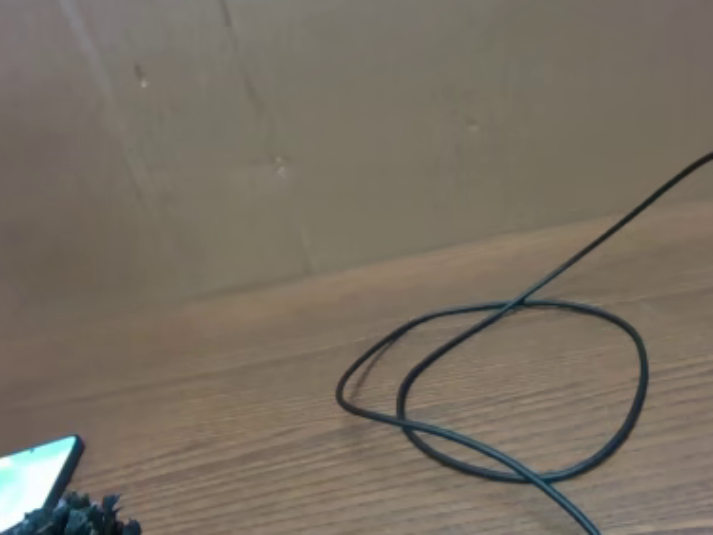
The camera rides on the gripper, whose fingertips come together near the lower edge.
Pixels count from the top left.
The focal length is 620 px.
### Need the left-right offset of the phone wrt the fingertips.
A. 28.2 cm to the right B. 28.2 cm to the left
B

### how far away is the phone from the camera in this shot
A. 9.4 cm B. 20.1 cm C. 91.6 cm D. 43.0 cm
D

